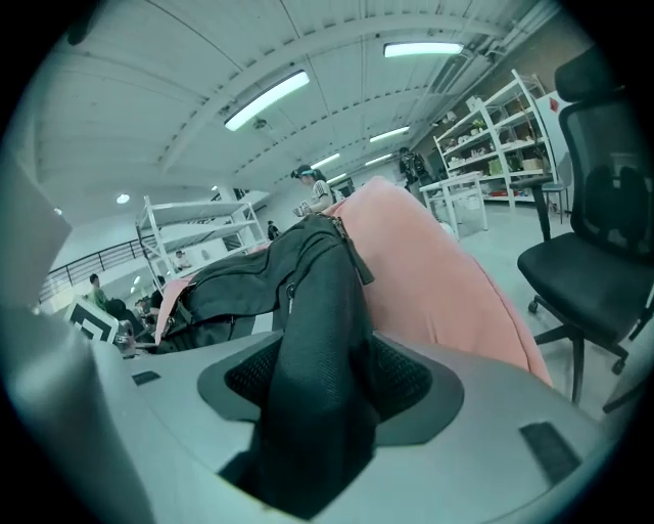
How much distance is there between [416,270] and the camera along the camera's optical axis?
17.1cm

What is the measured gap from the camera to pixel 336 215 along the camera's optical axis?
11.56 inches

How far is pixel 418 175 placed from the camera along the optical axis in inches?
99.21

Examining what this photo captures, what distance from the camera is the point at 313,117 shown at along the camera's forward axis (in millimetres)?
2453

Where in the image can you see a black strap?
(317, 337)

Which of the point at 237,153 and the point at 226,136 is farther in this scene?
the point at 237,153

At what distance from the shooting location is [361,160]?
5.237m

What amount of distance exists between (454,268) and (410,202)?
0.387 ft

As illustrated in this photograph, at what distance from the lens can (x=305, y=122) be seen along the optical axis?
8.364ft

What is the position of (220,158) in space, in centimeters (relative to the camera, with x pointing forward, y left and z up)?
(241.8, 215.9, 206.0)

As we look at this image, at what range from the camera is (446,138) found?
9.196 ft

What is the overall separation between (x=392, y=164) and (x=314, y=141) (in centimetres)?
353.5

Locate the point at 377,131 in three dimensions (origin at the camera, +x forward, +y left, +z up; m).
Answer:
(3.826, -1.561, 3.960)

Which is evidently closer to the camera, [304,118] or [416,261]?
[416,261]

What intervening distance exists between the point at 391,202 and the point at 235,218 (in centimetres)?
369.3

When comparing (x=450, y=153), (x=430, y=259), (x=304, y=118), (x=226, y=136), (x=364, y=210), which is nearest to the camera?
(x=430, y=259)

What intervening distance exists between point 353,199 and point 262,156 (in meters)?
4.058

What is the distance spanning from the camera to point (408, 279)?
174 mm
